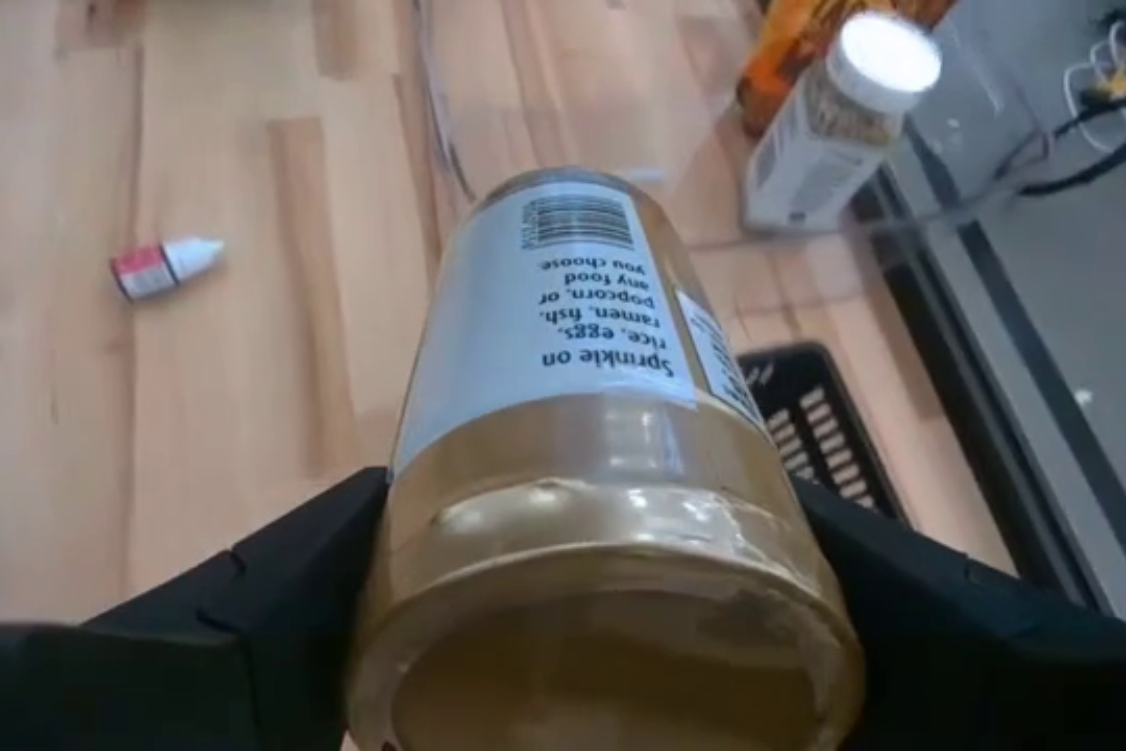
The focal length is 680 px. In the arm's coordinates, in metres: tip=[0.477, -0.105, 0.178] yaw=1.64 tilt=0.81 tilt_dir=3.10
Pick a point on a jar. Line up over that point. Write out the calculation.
Jar: pixel (572, 357)
Spot straight below the gripper: (590, 494)
Gap right in the picture ≈ -0.009 m
Gap up in the picture ≈ 0.008 m
Picture right, in the arm's axes = (cos(yaw), sin(yaw)) = (cos(1.64), sin(1.64)) = (-0.069, 0.998)
Picture up, in the arm's axes = (-sin(yaw), cos(yaw)) = (-0.998, -0.069)
Move = gap right × picture right + gap up × picture up = -0.009 × (-0.069, 0.998) + 0.008 × (-0.998, -0.069) = (-0.007, -0.010) m
New position = tip + move = (0.477, -0.105) + (-0.007, -0.010) = (0.470, -0.115) m
Length of the move = √((-0.007)² + (-0.010)²) = 0.012 m
Lined up before the move (within 0.02 m)? 0.012 < 0.02, so yes
